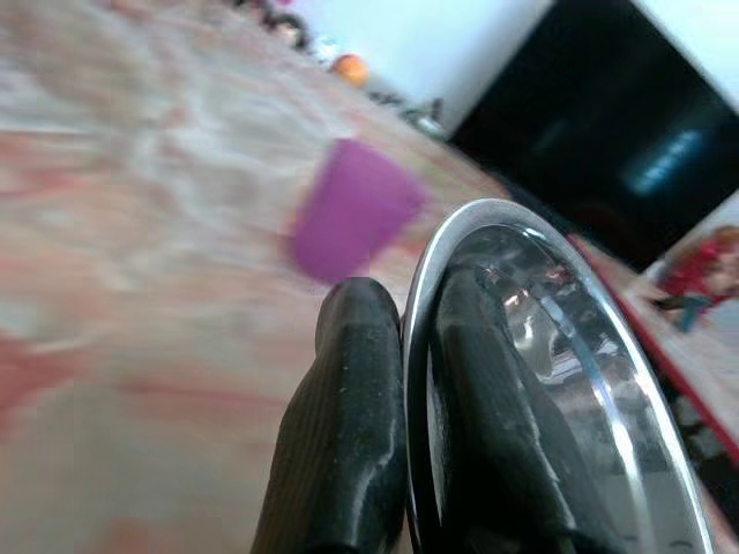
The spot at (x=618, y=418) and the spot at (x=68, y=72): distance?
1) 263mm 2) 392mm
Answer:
2)
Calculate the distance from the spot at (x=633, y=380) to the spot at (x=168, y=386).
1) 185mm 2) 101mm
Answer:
1)
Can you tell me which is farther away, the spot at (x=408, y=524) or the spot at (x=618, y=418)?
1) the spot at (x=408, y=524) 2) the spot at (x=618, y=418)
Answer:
2)
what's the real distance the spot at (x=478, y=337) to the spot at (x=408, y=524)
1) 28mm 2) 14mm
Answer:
1)
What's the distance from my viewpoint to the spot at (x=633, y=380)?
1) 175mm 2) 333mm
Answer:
1)
